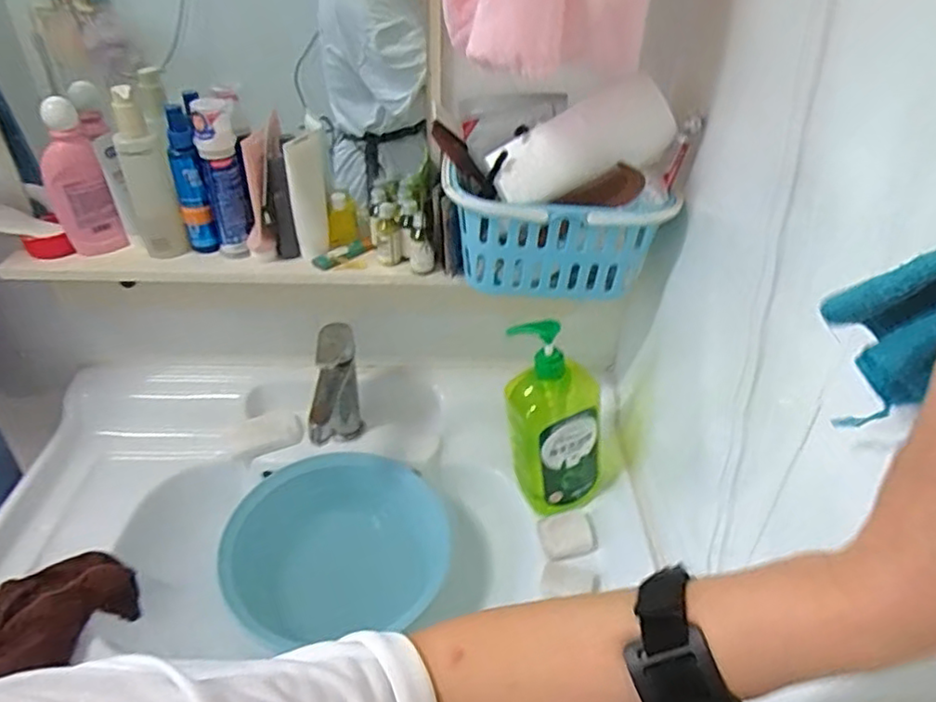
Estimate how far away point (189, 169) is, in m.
0.740
